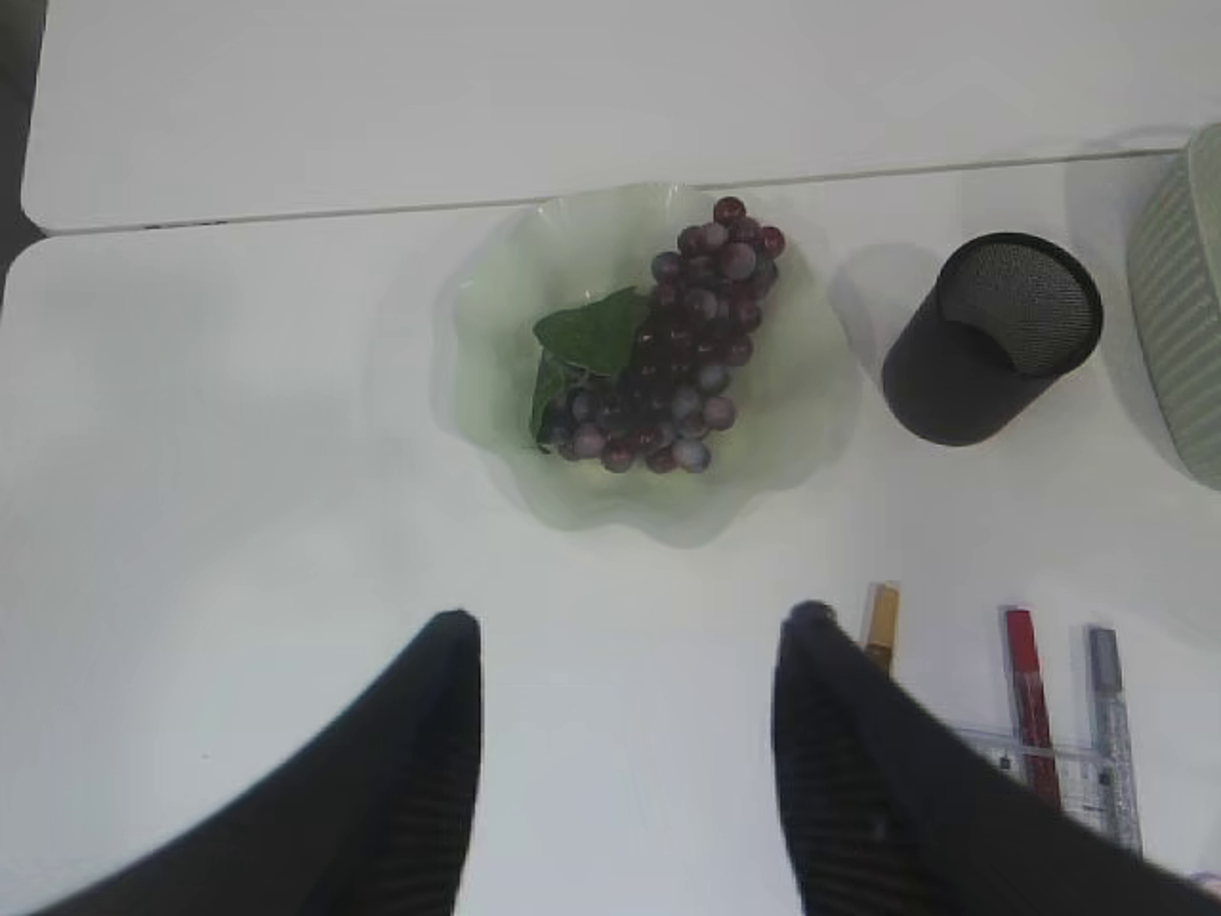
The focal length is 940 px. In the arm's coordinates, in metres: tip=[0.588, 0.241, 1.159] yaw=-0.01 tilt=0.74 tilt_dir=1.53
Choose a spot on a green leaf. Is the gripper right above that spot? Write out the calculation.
Green leaf: pixel (592, 334)
Where the gripper would land: (592, 763)
Error right in the picture ≈ -0.005 m
Error up in the picture ≈ 0.219 m
Picture right, in the arm's axes = (cos(yaw), sin(yaw)) = (cos(-0.01), sin(-0.01)) = (1.000, -0.010)
Picture up, in the arm's axes = (-sin(yaw), cos(yaw)) = (0.010, 1.000)
Move = error right · picture right + error up · picture up = -0.005 · (1.000, -0.010) + 0.219 · (0.010, 1.000) = (-0.003, 0.219) m
Target = tip + move = (0.588, 0.241) + (-0.003, 0.219) = (0.585, 0.460) m
Length of the move = √((-0.003)² + 0.219²) = 0.219 m
Lined up (within 0.02 m)? 0.219 ≥ 0.02, so no
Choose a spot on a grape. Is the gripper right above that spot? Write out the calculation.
Grape: pixel (693, 457)
Where the gripper would land: (592, 763)
Error right in the picture ≈ 0.052 m
Error up in the picture ≈ 0.159 m
Picture right, in the arm's axes = (cos(yaw), sin(yaw)) = (cos(-0.01), sin(-0.01)) = (1.000, -0.010)
Picture up, in the arm's axes = (-sin(yaw), cos(yaw)) = (0.010, 1.000)
Move = error right · picture right + error up · picture up = 0.052 · (1.000, -0.010) + 0.159 · (0.010, 1.000) = (0.054, 0.158) m
Target = tip + move = (0.588, 0.241) + (0.054, 0.158) = (0.642, 0.399) m
Length of the move = √(0.054² + 0.158²) = 0.167 m
Lined up (within 0.02 m)? 0.167 ≥ 0.02, so no
